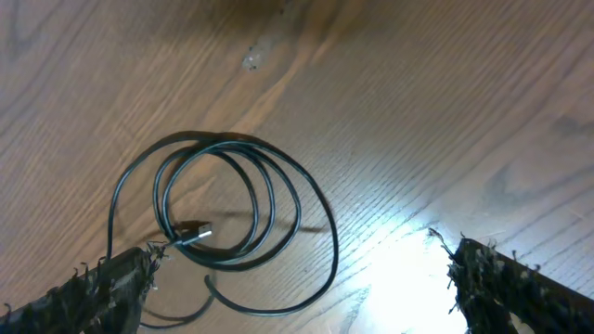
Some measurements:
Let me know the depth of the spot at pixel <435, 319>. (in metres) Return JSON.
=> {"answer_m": 0.286}
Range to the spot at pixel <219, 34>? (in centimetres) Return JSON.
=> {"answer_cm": 27.3}
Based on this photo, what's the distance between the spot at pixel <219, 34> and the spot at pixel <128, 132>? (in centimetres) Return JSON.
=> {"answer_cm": 13.5}
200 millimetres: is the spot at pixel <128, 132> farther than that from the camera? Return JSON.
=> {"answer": true}
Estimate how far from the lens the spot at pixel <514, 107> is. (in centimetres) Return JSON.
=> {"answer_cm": 24.5}
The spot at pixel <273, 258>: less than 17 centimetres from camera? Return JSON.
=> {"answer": false}
